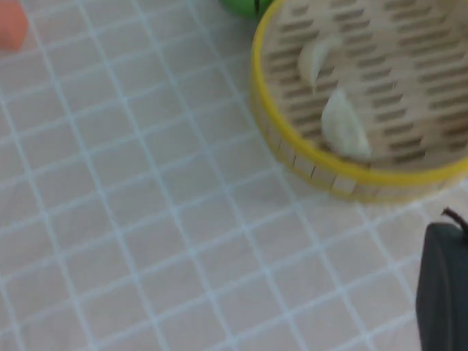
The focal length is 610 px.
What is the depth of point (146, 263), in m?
0.497
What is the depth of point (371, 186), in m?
0.475
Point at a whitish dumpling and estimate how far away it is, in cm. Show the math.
Position in the image: (346, 139)
Endpoints: (329, 98), (354, 159)
Size in the image = √((354 - 329)² + (159 - 98)²) = 66 px
Real size ≈ 5.5 cm
Depth = focal length · real size / size in the image = 610 · 5.5 / 66 = 50.8 cm
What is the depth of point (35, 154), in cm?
53.3
